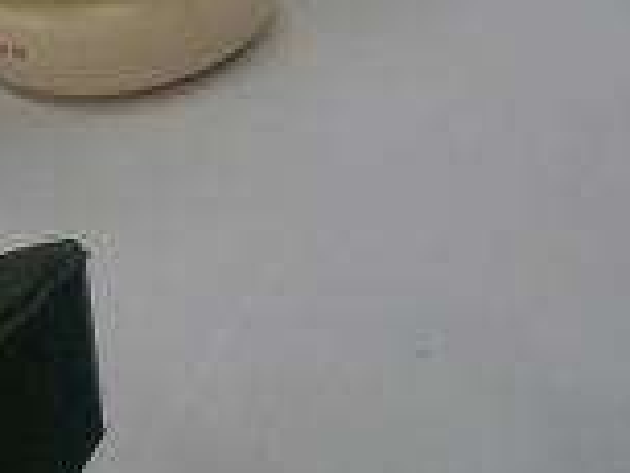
The distance from the camera to the spot at pixel (298, 396) is 18.2 centimeters.
The distance from the camera to the spot at pixel (109, 269) is 21.6 centimeters.
The distance from the camera to the spot at pixel (327, 392) is 18.2 centimeters.
The distance from the camera to the spot at pixel (570, 125) is 24.4 centimeters.
The distance from the camera to the spot at pixel (397, 298) is 20.0 centimeters.
The distance from the camera to the spot at pixel (298, 232) is 22.0 centimeters.
The distance from the camera to the spot at pixel (63, 224) is 23.0 centimeters.
